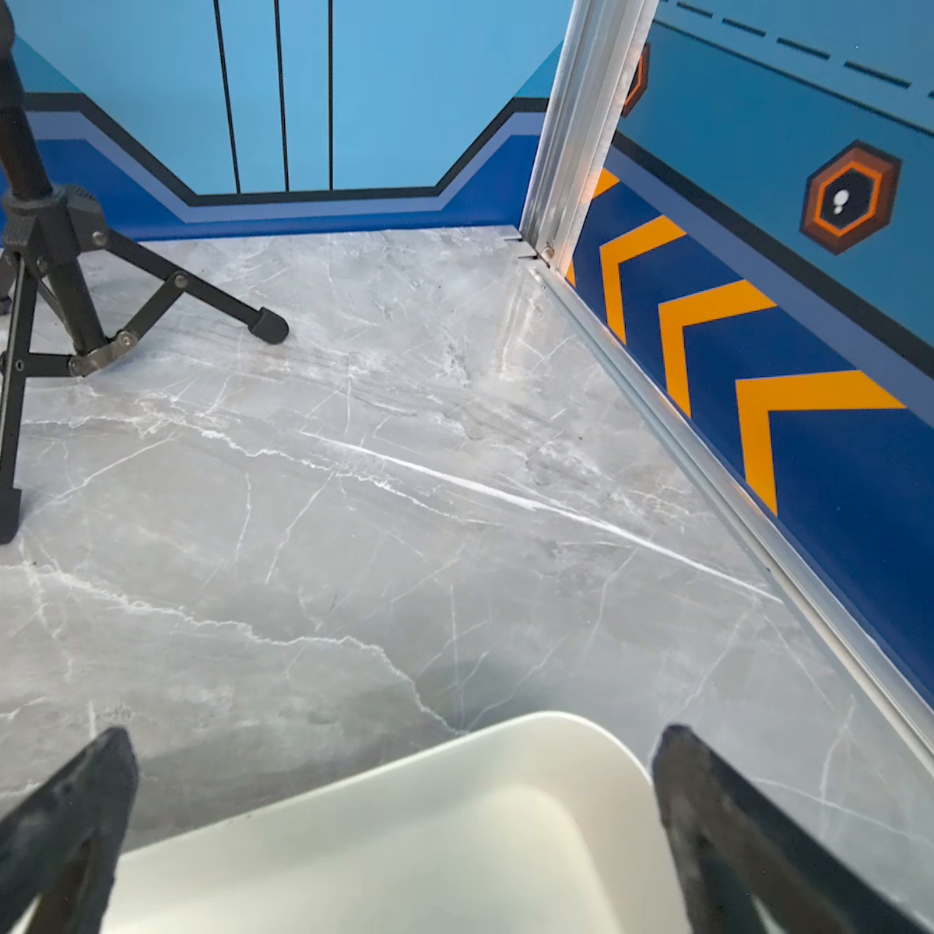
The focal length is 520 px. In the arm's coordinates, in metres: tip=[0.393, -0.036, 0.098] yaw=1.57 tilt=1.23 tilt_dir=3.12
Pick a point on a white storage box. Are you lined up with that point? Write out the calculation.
White storage box: pixel (391, 833)
Going straight down, the gripper lands at: (376, 850)
Gap right in the image ~ 0.004 m
Gap up in the image ~ 0.004 m
Image right, in the arm's axes = (cos(yaw), sin(yaw)) = (cos(1.57), sin(1.57)) = (0.001, 1.000)
Image up, in the arm's axes = (-sin(yaw), cos(yaw)) = (-1.000, 0.001)
Move = gap right * image right + gap up * image up = 0.004 * (0.001, 1.000) + 0.004 * (-1.000, 0.001) = (-0.004, 0.004) m
New position = tip + move = (0.393, -0.036) + (-0.004, 0.004) = (0.389, -0.032) m
Distance to move = sqrt((-0.004)**2 + 0.004**2) = 0.006 m
Lined up (within 0.02 m)? 0.006 < 0.02, so yes
